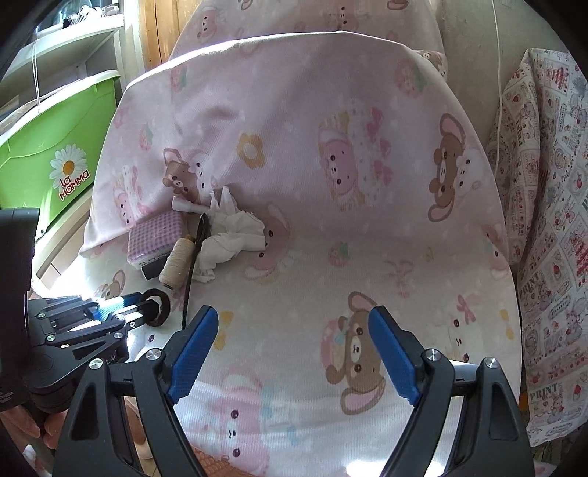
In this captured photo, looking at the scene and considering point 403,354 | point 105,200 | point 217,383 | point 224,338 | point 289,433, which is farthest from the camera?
point 105,200

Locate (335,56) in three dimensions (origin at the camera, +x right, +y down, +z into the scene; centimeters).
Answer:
(3.0, -13.6, 11.6)

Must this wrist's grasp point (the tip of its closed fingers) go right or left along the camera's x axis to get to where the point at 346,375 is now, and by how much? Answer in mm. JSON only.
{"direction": "right", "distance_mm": 36}

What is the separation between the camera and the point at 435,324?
0.15 meters

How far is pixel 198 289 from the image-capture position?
19.7 centimetres

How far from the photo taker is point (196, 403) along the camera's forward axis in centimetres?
12.4

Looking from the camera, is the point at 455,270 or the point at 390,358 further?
the point at 455,270

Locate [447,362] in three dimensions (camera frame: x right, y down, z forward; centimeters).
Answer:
(5.8, 4.3, 6.2)

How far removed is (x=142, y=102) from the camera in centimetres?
16.9

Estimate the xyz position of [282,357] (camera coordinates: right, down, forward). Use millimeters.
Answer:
(-8, 80, 151)

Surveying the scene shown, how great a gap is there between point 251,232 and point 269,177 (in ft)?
0.19

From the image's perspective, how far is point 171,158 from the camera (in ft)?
0.62

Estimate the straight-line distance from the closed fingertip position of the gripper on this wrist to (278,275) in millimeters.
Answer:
78

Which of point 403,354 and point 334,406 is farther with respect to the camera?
point 334,406

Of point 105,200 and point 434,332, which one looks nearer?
point 434,332

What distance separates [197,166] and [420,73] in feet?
0.73

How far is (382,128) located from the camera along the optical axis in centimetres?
14.8

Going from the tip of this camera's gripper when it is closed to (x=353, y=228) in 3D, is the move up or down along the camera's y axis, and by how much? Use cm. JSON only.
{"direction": "up", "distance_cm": 5.5}

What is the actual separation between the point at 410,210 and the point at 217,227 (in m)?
0.19

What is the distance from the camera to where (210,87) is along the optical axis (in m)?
0.15

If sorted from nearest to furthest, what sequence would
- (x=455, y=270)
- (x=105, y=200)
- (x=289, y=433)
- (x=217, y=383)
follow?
1. (x=289, y=433)
2. (x=217, y=383)
3. (x=455, y=270)
4. (x=105, y=200)

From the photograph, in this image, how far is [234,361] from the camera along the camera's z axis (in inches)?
5.86

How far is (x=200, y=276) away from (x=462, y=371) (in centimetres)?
21.2

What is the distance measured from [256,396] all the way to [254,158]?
191 millimetres

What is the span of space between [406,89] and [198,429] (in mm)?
289

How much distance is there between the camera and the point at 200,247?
203 millimetres

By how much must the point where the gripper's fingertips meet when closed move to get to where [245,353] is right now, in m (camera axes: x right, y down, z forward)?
(-0.037, 0.043, 0.025)
